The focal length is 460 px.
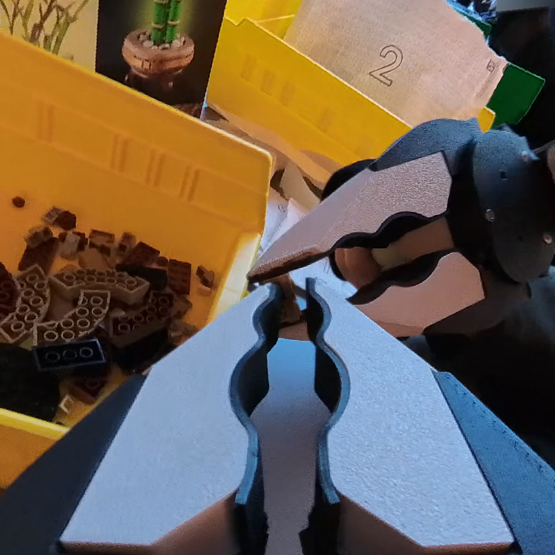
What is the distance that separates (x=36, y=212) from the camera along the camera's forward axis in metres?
0.329

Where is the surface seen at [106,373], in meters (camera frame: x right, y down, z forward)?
(-0.094, 0.054, 0.252)

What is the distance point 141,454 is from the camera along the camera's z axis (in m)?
0.076

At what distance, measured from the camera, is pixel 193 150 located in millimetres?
300

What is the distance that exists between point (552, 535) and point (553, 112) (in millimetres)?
1053

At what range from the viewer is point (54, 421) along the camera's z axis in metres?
0.232

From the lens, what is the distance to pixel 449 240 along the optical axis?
0.218m

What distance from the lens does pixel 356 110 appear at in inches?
17.56

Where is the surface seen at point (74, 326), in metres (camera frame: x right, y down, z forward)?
(-0.112, 0.029, 0.257)

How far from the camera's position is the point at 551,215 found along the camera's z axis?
0.737 feet

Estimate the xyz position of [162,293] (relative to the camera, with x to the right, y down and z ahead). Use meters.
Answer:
(-0.074, 0.013, 0.300)

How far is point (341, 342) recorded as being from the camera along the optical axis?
0.103m

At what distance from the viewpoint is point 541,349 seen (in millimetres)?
327
